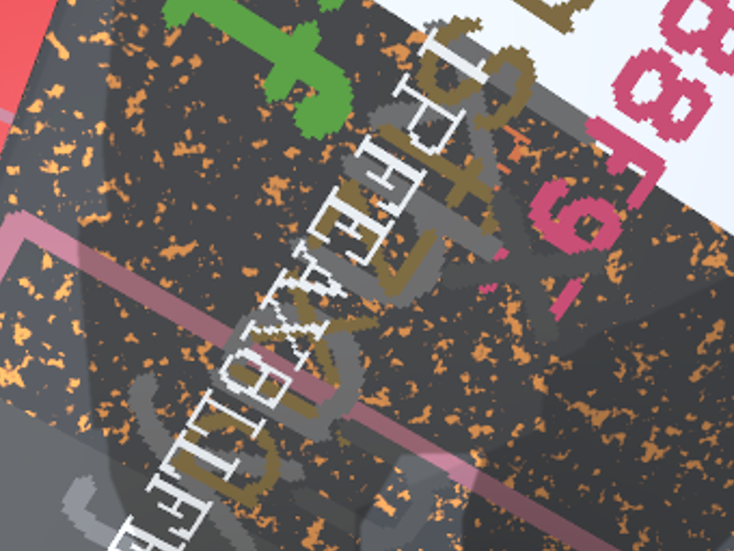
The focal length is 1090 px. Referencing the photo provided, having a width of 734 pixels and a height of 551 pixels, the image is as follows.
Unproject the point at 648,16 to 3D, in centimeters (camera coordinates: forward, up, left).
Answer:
(12.8, 3.0, -3.3)

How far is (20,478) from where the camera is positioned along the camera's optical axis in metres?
0.145

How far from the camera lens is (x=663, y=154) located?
5.22 inches

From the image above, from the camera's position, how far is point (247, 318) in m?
0.139

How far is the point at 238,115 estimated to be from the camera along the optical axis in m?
0.131

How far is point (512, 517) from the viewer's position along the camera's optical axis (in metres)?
0.147

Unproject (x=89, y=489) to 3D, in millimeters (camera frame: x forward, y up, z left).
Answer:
(146, -29, 37)

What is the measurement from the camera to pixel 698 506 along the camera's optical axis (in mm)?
146

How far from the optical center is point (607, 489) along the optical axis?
146 mm

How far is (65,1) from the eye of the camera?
0.419 ft

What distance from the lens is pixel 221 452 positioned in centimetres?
14.4
